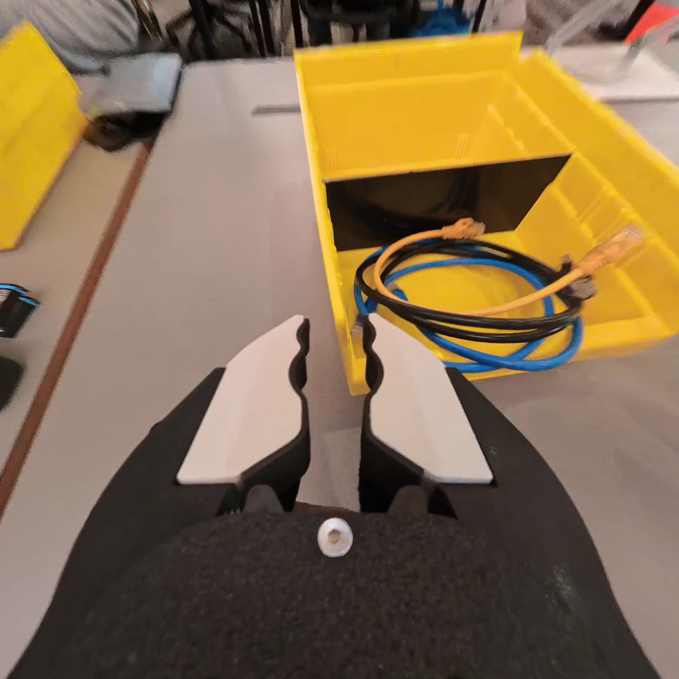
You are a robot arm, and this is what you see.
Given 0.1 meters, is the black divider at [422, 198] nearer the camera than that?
no

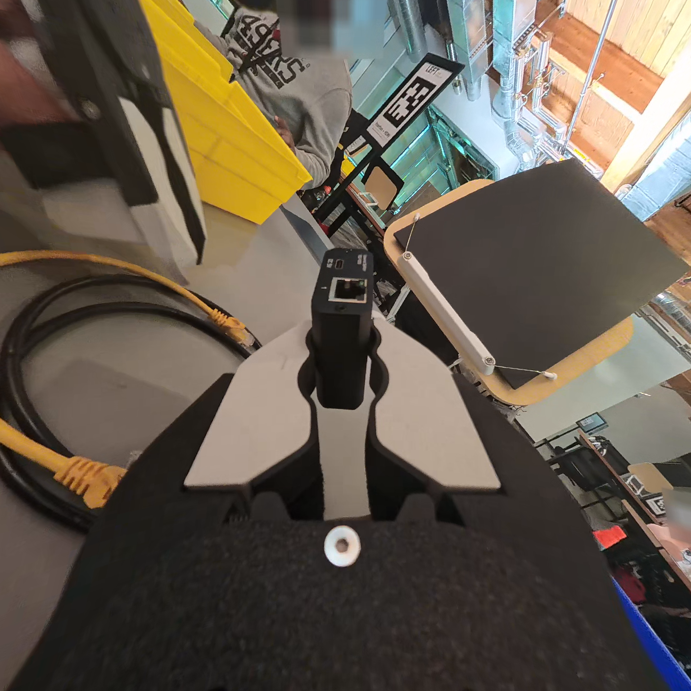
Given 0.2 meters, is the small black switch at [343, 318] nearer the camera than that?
yes

